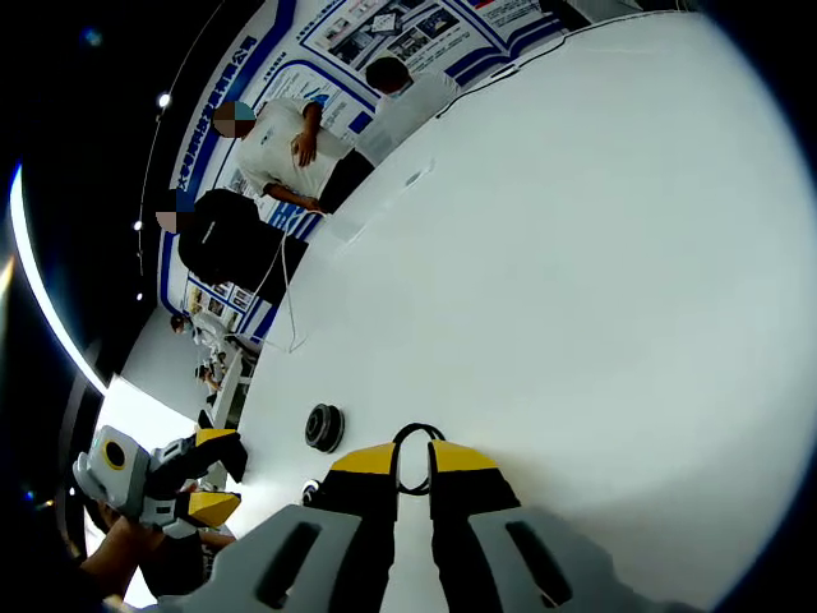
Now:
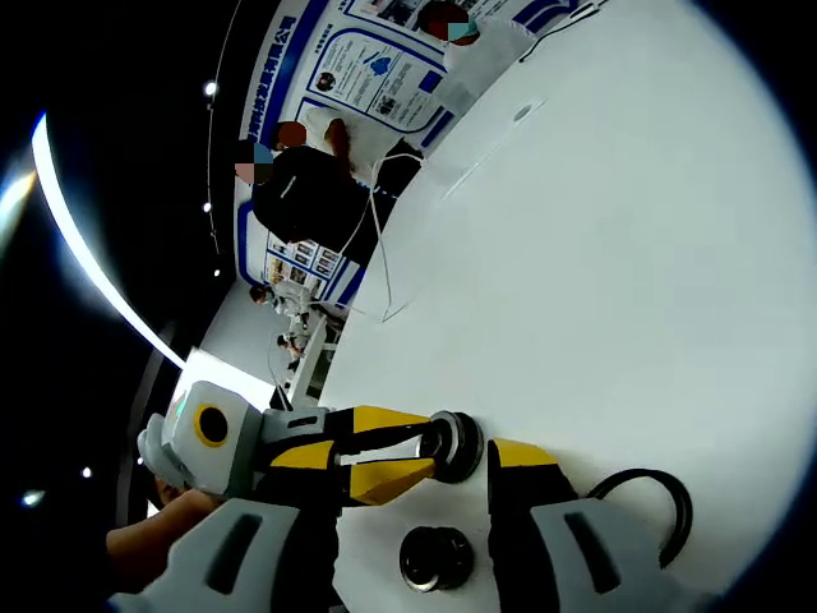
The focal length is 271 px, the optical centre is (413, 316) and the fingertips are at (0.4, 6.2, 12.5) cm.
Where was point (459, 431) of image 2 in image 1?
[327, 419]
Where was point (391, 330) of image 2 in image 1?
[297, 357]
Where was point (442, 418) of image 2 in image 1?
[319, 408]
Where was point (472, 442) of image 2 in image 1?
[336, 426]
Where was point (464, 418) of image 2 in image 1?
[333, 410]
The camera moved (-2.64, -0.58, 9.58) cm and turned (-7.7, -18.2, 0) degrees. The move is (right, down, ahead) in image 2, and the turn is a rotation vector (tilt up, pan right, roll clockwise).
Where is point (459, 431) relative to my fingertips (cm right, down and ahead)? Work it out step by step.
Same point in image 1: (327, 419)
Lens distortion: too large to triangulate
Estimated depth ≈ 13.3 cm
Right of the camera ≈ 2.4 cm
Down from the camera ≈ 6.1 cm
Offset = (right, down, depth) − fingertips = (2.4, 6.1, 13.3) − (0.4, 6.2, 12.5) = (2.0, -0.1, 0.8) cm
If I closed now, would that point be between the fingertips? maybe
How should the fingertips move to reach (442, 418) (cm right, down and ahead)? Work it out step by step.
Same point in image 1: (319, 408)
Lens distortion: too large to triangulate
Estimated depth ≈ 14.6 cm
Right of the camera ≈ 1.6 cm
Down from the camera ≈ 5.8 cm
Offset = (right, down, depth) − fingertips = (1.6, 5.8, 14.6) − (0.4, 6.2, 12.5) = (1.2, -0.4, 2.1) cm
If I closed now, would that point be between the fingertips? no
